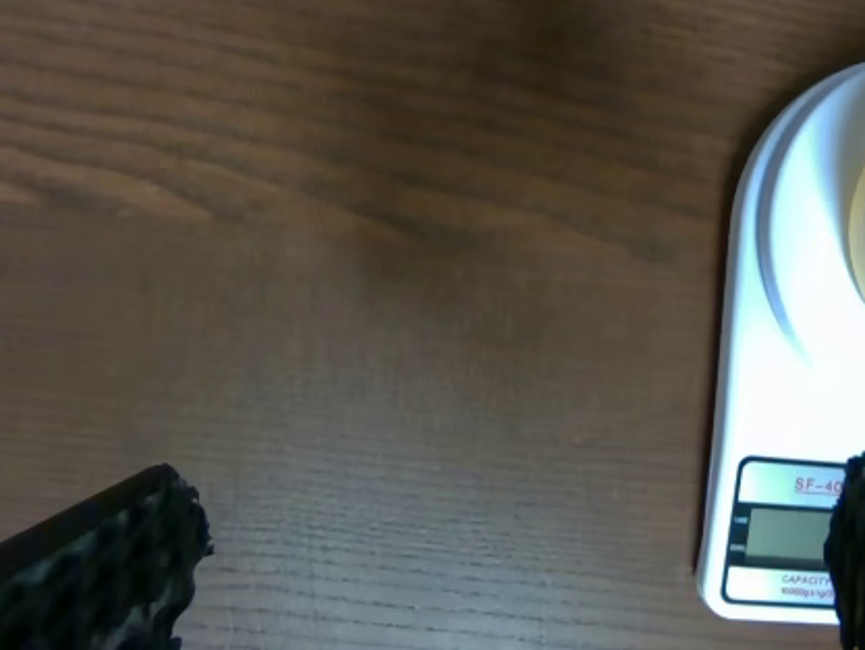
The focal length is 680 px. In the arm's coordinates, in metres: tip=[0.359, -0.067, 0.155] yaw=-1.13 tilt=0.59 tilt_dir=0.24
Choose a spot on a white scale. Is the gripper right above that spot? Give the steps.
White scale: pixel (830, 393)
Going straight down, the gripper lands at: (458, 416)
Error right in the image ≈ 0.136 m
Error up in the image ≈ 0.010 m
Image right, in the arm's axes = (cos(yaw), sin(yaw)) = (cos(-1.13), sin(-1.13)) = (0.427, -0.904)
Image up, in the arm's axes = (-sin(yaw), cos(yaw)) = (0.904, 0.427)
Move = error right × image right + error up × image up = 0.136 × (0.427, -0.904) + 0.010 × (0.904, 0.427) = (0.067, -0.119) m
New position = tip + move = (0.359, -0.067) + (0.067, -0.119) = (0.426, -0.186) m
Length of the move = √(0.067² + (-0.119)²) = 0.137 m
Lined up (within 0.02 m)? 0.137 ≥ 0.02, so no
